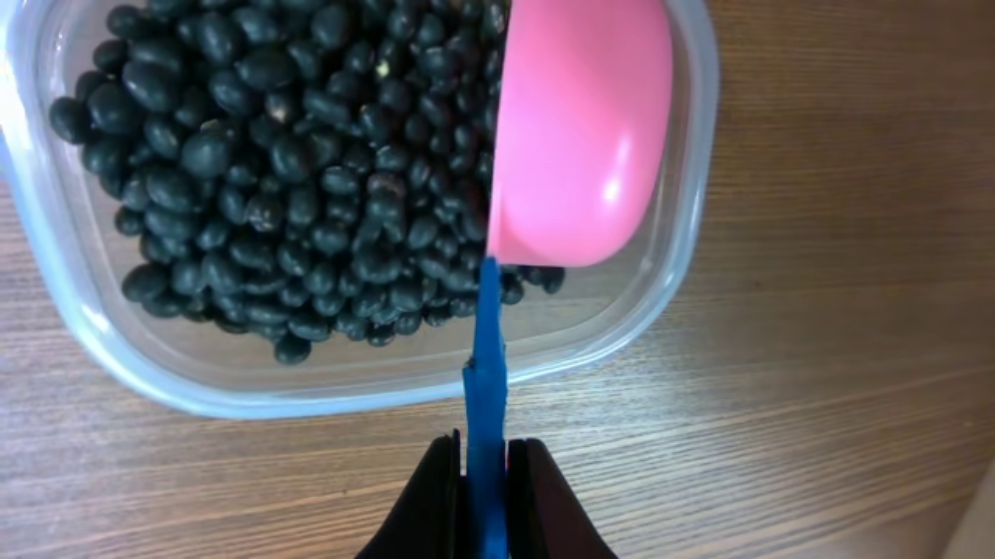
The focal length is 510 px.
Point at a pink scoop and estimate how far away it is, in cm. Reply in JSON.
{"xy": [588, 56], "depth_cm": 10.8}
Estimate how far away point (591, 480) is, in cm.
28.3
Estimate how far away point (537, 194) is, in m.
0.12
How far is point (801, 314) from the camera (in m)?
0.28
